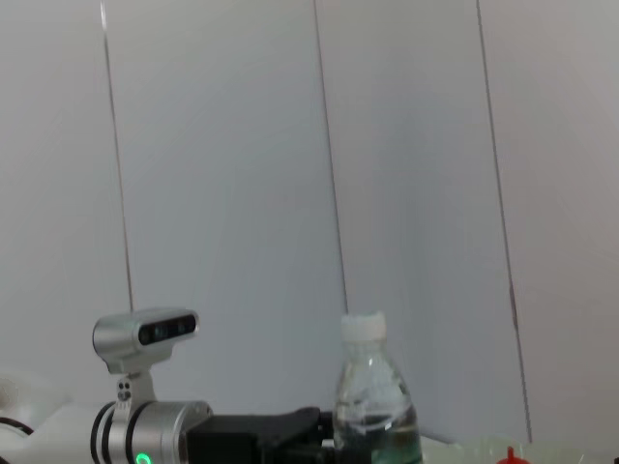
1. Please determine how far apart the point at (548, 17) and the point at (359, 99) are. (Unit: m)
They're about 0.375 m apart.
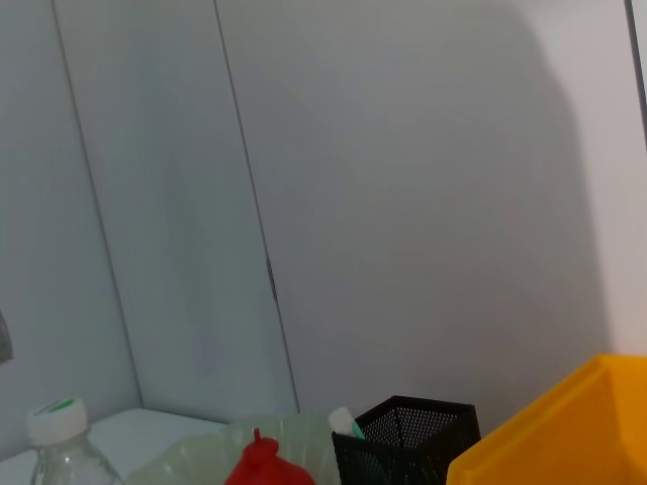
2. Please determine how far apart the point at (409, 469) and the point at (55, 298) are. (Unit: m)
They're about 0.709 m apart.
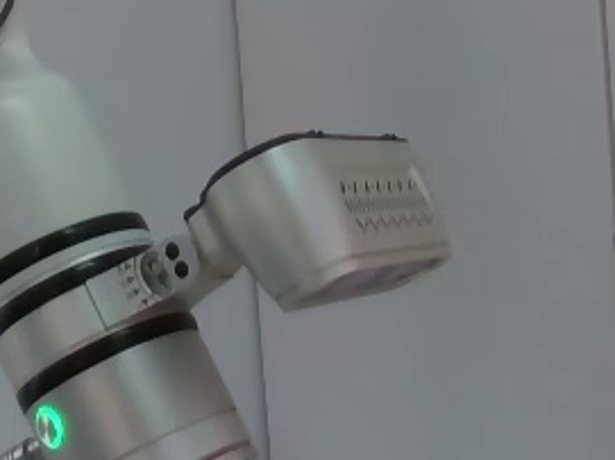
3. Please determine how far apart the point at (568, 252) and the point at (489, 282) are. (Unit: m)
They're about 0.075 m apart.
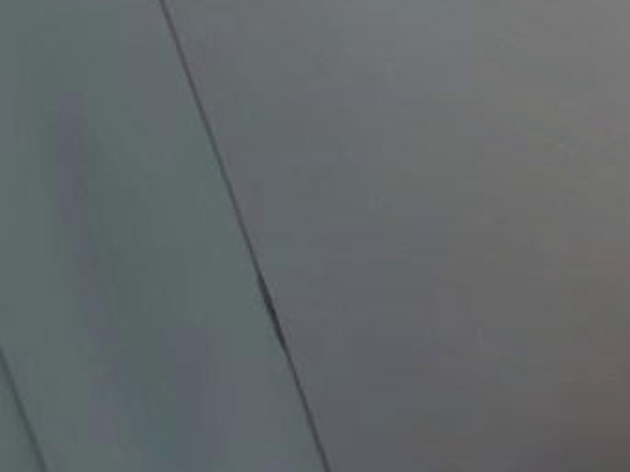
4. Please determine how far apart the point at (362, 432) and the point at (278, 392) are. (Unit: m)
They're about 0.076 m apart.
